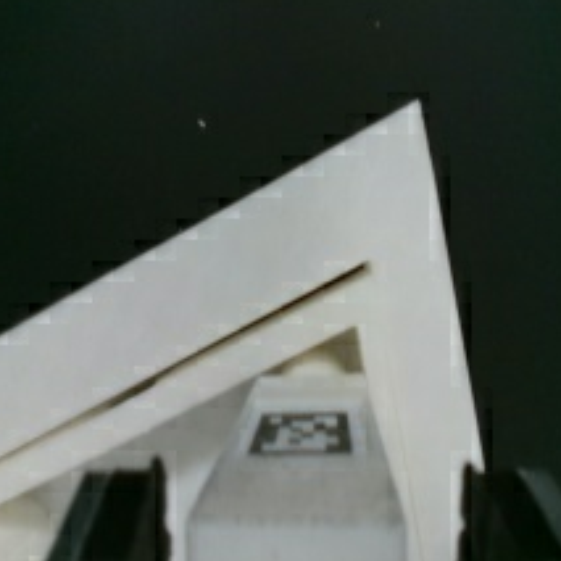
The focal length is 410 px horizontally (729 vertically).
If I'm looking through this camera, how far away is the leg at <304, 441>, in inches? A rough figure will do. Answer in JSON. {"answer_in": 3}
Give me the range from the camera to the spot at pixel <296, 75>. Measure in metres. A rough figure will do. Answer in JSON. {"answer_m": 0.15}
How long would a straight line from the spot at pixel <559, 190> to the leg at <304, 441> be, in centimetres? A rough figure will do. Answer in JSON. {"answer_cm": 11}
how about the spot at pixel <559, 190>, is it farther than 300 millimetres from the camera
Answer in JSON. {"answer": false}
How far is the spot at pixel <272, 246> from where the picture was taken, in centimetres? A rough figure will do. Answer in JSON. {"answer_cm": 12}
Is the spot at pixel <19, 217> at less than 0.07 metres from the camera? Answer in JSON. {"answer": false}
